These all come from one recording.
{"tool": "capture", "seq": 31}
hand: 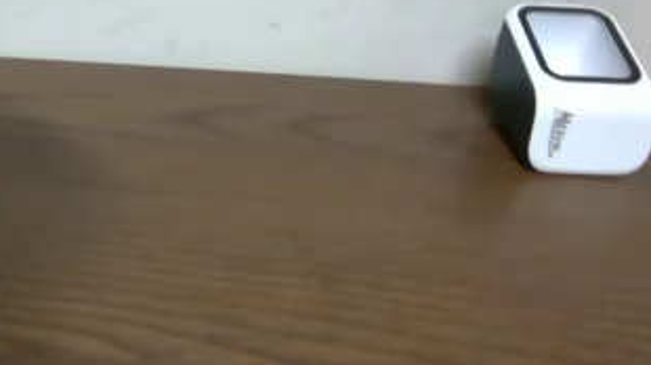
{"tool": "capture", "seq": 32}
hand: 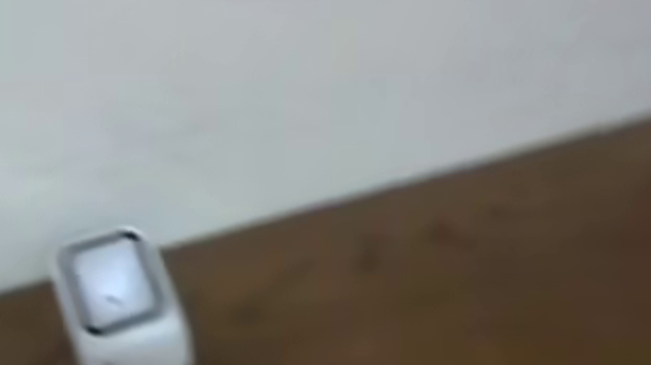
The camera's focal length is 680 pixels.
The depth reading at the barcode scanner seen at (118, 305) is 21 inches.
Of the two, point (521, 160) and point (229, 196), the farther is point (521, 160).
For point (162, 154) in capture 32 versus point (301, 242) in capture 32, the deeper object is point (301, 242) in capture 32.
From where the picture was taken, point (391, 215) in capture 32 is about 29 inches away.
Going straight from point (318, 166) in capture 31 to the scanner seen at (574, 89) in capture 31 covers 7 inches.
